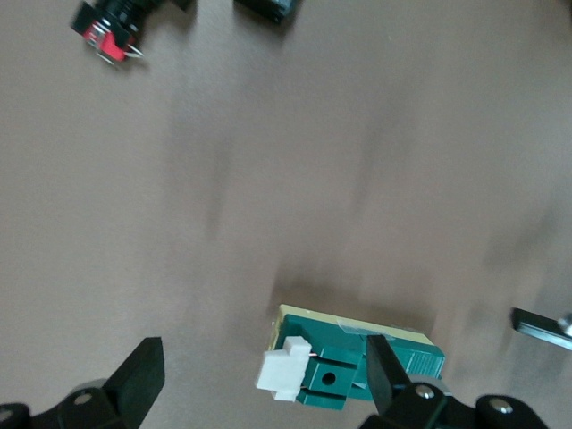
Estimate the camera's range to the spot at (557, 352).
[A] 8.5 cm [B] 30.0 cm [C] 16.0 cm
[B] 30.0 cm
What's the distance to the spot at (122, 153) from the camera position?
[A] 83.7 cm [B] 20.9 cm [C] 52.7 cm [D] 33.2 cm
[B] 20.9 cm
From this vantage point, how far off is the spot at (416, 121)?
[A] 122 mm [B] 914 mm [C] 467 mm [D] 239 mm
[D] 239 mm
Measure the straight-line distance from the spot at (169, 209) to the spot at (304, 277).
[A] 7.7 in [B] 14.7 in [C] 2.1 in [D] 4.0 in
[D] 4.0 in
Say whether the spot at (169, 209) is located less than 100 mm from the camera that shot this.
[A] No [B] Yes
[A] No
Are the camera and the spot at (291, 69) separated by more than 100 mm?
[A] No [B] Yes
[B] Yes
